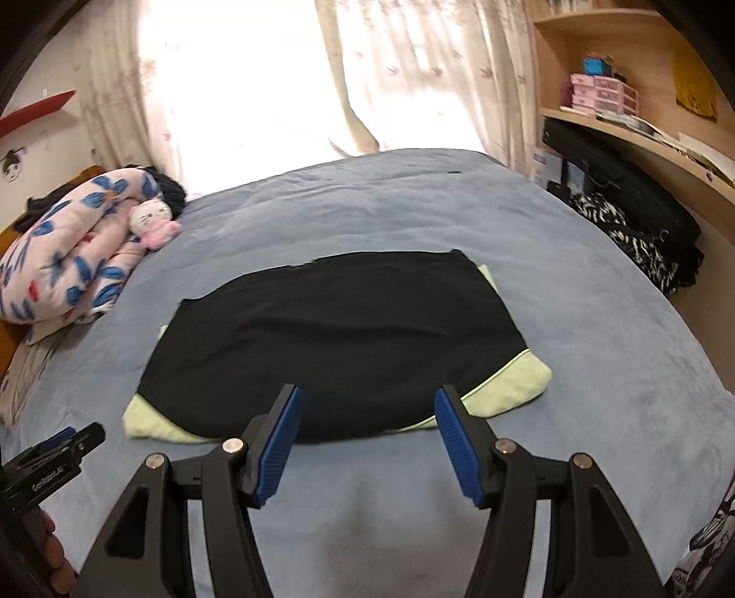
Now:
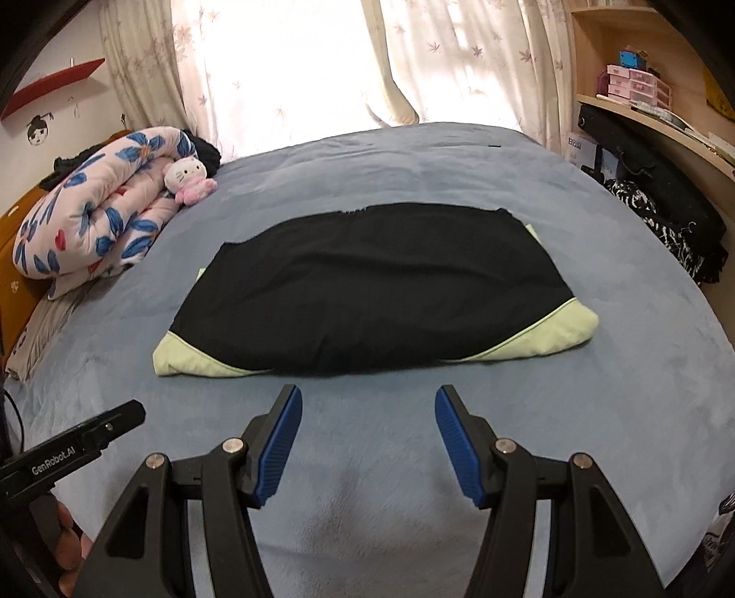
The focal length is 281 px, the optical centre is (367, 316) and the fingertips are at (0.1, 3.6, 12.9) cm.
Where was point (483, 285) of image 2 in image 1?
[428, 345]
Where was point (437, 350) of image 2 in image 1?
[378, 420]
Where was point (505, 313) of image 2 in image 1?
[450, 375]
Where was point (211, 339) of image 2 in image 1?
[173, 404]
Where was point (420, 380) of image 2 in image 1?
[361, 450]
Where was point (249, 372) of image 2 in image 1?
[208, 440]
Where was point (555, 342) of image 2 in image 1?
[501, 403]
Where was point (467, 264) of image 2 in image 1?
[413, 322]
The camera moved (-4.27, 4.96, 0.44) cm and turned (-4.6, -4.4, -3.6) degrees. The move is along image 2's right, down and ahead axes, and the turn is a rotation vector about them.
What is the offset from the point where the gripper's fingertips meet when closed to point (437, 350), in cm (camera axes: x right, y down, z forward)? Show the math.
In image 1: (378, 420)
Lens distortion: too large to triangulate
Estimated depth ≈ 25.4 cm
Right of the camera ≈ 6.5 cm
Down from the camera ≈ 3.2 cm
From the fingertips = (right, down, depth) - fingertips = (6.5, 3.2, 25.4) - (0.1, 3.6, 12.9) = (6.4, -0.4, 12.5) cm
Between the fingers? no
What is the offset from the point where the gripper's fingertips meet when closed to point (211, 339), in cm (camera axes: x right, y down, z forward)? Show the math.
In image 1: (173, 404)
Lens distortion: too large to triangulate
Estimated depth ≈ 29.3 cm
Right of the camera ≈ -18.5 cm
Down from the camera ≈ 2.8 cm
From the fingertips = (right, down, depth) - fingertips = (-18.5, 2.8, 29.3) - (0.1, 3.6, 12.9) = (-18.6, -0.8, 16.4) cm
Between the fingers? no
